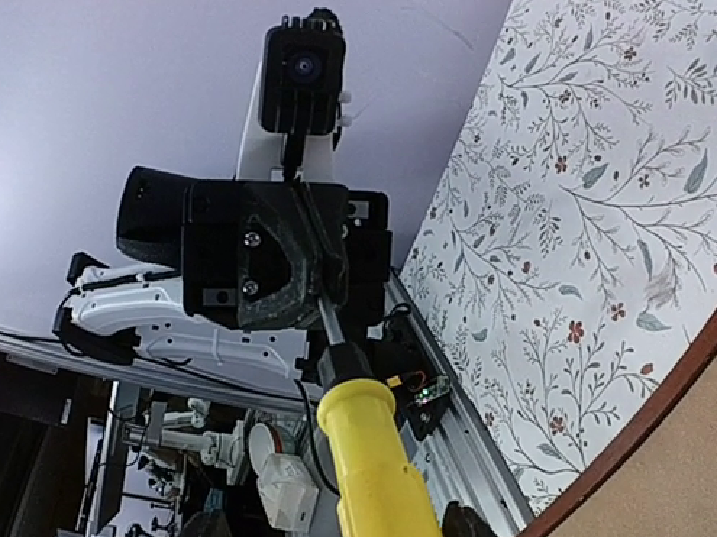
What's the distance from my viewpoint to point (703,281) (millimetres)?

Approximately 273 millimetres

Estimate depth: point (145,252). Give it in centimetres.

Approximately 28.6 centimetres

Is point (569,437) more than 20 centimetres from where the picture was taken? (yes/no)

Yes

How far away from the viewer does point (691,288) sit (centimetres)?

Approximately 28.1 centimetres

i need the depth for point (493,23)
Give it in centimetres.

Approximately 65.6 centimetres

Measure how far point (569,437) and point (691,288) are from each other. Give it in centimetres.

Approximately 14.9 centimetres

